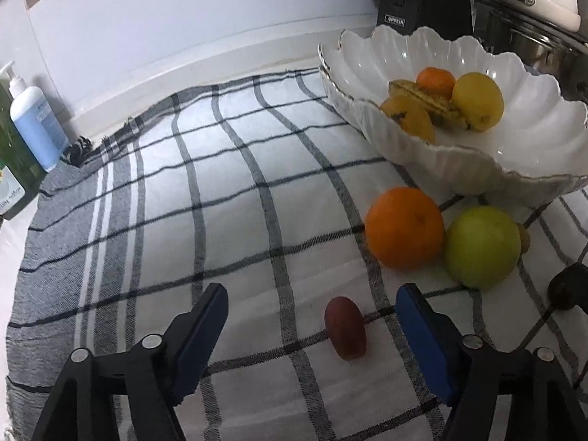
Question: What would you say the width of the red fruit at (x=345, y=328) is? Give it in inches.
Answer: roughly 0.8 in

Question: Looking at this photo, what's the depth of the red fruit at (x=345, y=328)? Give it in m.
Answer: roughly 0.127 m

